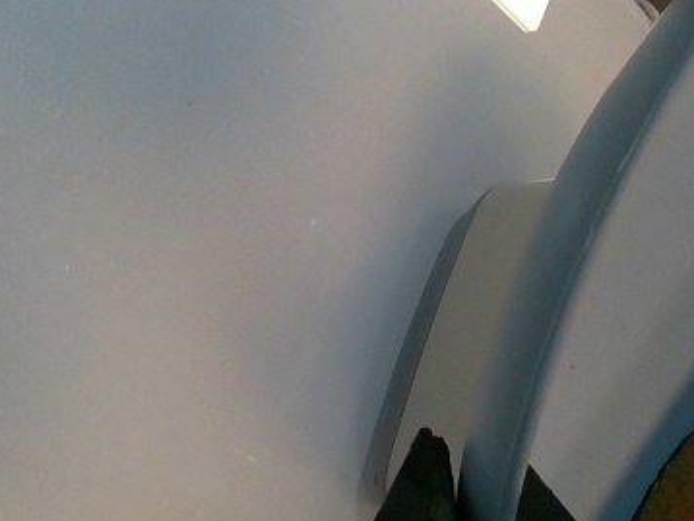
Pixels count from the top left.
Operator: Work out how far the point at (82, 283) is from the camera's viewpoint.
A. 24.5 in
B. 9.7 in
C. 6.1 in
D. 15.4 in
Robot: D. 15.4 in
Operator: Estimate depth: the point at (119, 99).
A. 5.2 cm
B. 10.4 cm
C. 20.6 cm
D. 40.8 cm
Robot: D. 40.8 cm
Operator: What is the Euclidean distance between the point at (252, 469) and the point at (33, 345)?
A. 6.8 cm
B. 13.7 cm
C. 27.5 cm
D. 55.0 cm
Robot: B. 13.7 cm
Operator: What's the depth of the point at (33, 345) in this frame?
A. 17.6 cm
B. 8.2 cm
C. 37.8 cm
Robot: C. 37.8 cm
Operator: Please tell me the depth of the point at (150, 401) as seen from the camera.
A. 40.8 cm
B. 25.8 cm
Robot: A. 40.8 cm
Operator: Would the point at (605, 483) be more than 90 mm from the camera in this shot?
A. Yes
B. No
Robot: A. Yes
